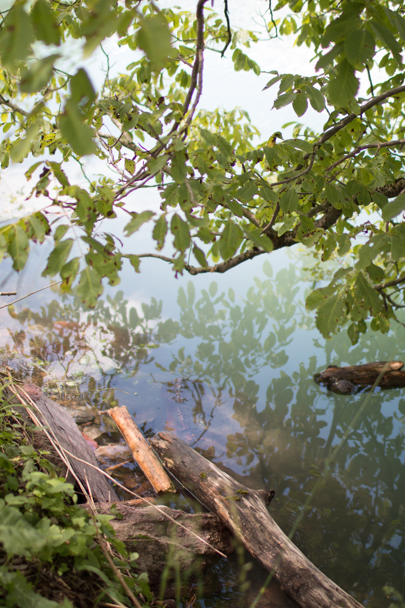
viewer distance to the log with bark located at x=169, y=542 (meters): 1.35
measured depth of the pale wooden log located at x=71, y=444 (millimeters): 1595
